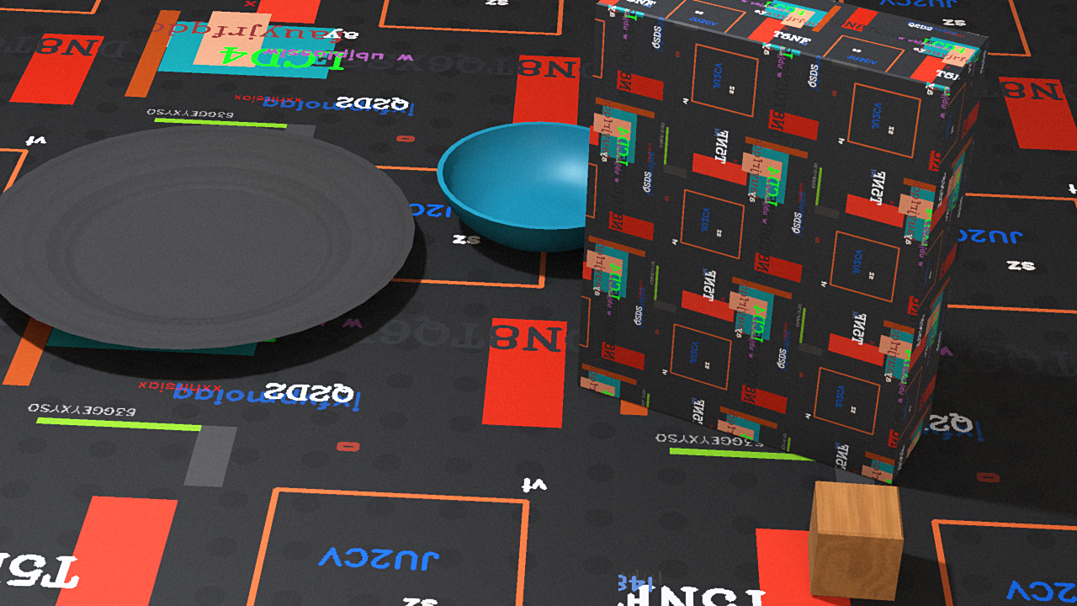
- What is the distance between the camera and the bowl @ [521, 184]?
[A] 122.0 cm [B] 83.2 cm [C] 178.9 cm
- A
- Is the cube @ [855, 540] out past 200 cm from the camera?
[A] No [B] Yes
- A
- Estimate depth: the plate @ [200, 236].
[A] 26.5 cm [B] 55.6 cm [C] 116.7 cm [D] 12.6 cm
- C
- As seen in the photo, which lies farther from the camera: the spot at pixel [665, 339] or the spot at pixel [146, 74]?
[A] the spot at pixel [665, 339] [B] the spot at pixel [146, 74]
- B
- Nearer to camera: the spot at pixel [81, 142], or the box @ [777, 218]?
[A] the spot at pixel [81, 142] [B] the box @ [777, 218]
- B
